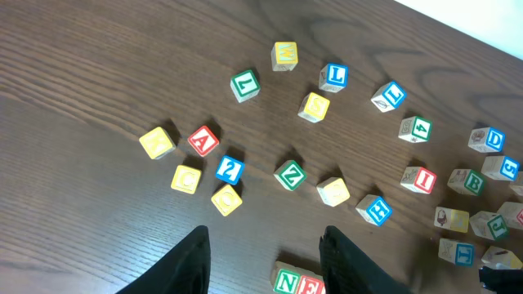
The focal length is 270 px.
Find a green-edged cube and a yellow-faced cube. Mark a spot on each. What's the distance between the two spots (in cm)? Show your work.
Green-edged cube: at (243, 82), depth ≈ 34.9 cm
Yellow-faced cube: at (157, 143), depth ≈ 32.6 cm
Offset across the image ≈ 13.2 cm
Depth offset = 34.9 - 32.6 = 2.3 cm
Straight-line distance = √(offset across the image² + depth offset²) = √(13.2² + 2.3²) = 13.4 cm
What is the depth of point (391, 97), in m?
0.383
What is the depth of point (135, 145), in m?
0.351
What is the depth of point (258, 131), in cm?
37.9
